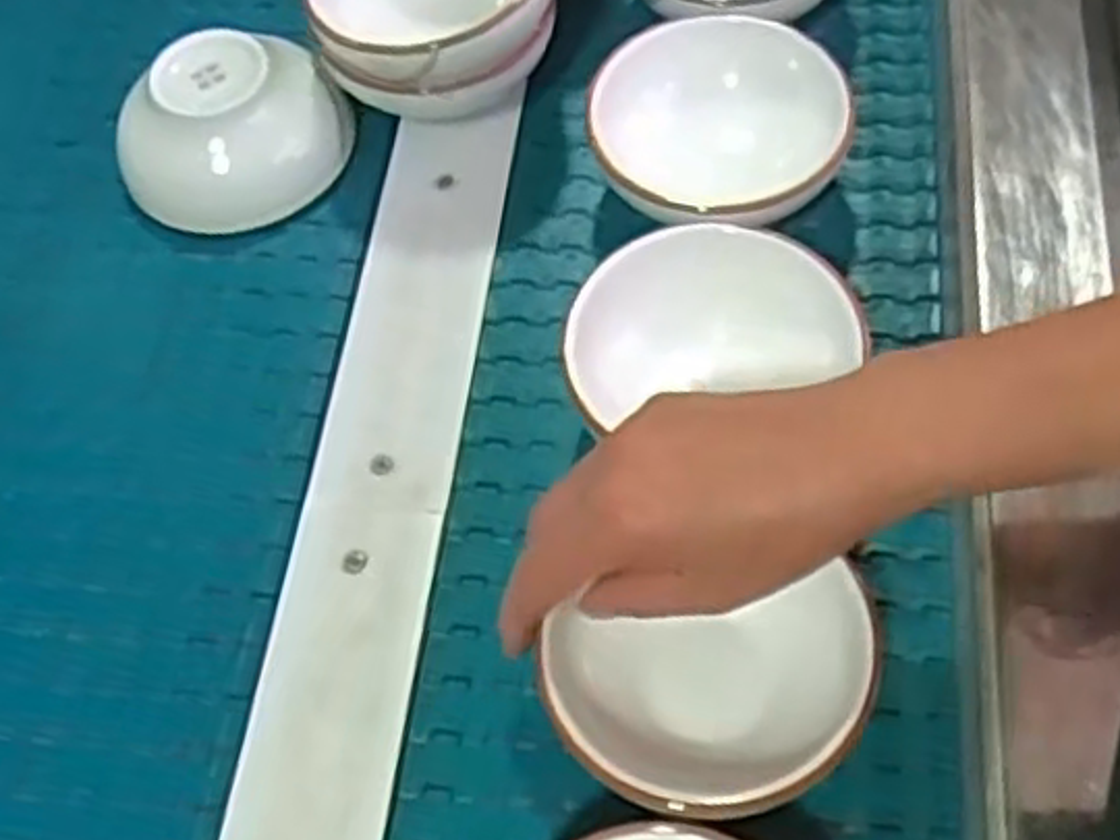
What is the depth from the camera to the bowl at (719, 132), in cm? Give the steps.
Edges: (586, 120), (854, 120)
Actual span across the line of sight ~ 11.5 cm
Span in pixels = 854 - 586 = 268 px
Focal length ~ 1310 px
Depth = focal length * actual span / span in pixels = 1310 * 11.5 / 268 = 56.2 cm
